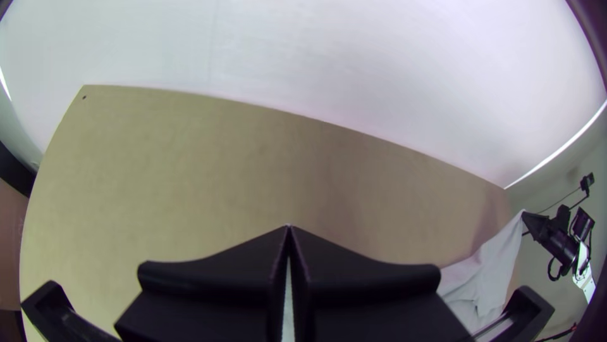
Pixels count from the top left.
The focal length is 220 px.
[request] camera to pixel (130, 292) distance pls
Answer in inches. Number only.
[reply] 5.5
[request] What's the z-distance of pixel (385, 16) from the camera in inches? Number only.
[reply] 6.7
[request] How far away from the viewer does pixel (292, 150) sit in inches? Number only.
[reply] 10.4
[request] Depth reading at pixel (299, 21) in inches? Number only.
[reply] 7.4
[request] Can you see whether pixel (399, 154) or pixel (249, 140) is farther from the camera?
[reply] pixel (399, 154)
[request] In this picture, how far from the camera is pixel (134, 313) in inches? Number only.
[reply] 1.2
